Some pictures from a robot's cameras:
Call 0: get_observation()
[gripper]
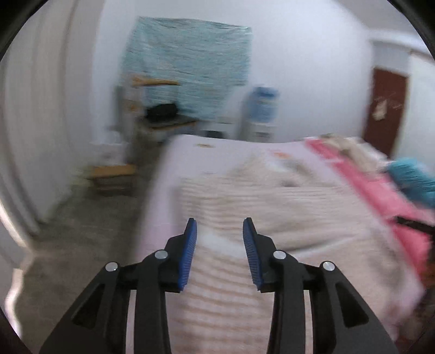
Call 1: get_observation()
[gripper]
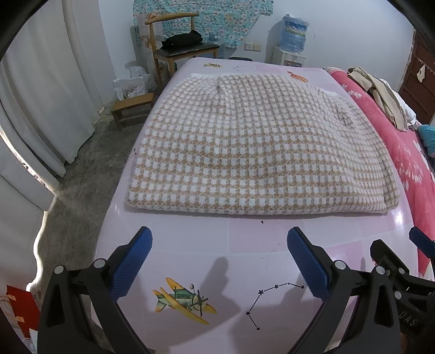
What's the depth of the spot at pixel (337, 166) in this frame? About 17.1 cm.
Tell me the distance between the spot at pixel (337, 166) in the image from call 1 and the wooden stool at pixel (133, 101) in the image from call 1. About 106.5 cm.
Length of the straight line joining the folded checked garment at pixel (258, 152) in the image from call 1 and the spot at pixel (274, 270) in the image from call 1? About 13.5 cm.
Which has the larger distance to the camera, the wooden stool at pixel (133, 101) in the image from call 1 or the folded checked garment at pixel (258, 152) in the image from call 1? The wooden stool.
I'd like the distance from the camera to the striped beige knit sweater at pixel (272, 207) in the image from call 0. About 26.7 cm.
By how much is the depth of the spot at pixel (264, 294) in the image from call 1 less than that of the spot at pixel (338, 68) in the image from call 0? 122.6 cm.
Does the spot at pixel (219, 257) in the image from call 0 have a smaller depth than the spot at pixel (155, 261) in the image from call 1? No.
